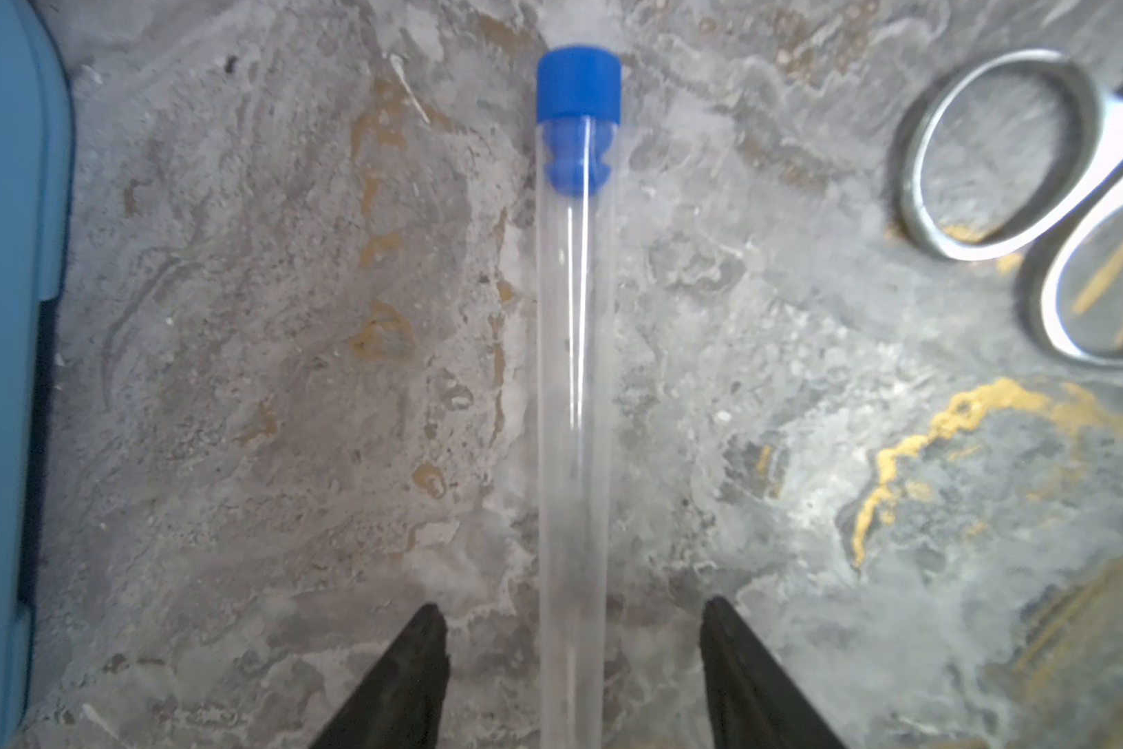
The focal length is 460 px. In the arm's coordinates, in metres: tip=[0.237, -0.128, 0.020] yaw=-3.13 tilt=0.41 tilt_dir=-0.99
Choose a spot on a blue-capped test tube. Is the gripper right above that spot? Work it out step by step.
Blue-capped test tube: pixel (569, 468)
Going straight down, the gripper lands at: (579, 593)
Gap right in the picture ≈ -0.003 m
Gap up in the picture ≈ 0.028 m
Picture right, in the arm's axes = (cos(yaw), sin(yaw)) = (cos(-3.13), sin(-3.13)) = (-1.000, -0.012)
Picture up, in the arm's axes = (-sin(yaw), cos(yaw)) = (0.012, -1.000)
Move = gap right × picture right + gap up × picture up = -0.003 × (-1.000, -0.012) + 0.028 × (0.012, -1.000) = (0.003, -0.028) m
Goal = tip + move = (0.237, -0.128) + (0.003, -0.028) = (0.240, -0.156) m
Length of the move = √(0.003² + (-0.028)²) = 0.028 m
Lined up (within 0.02 m)? 0.028 ≥ 0.02, so no
